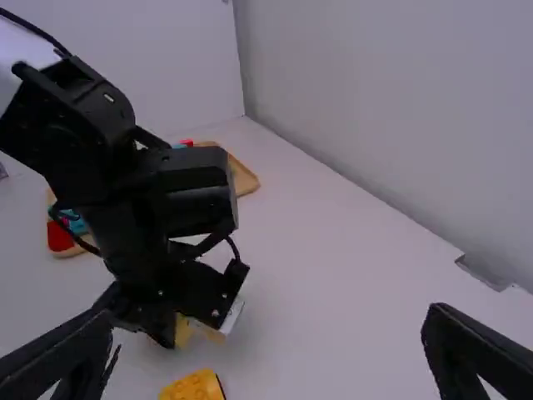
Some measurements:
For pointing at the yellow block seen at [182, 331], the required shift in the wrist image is down.
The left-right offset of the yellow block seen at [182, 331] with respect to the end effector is 3.8 inches to the left.
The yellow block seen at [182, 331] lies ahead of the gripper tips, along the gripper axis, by 7.7 inches.
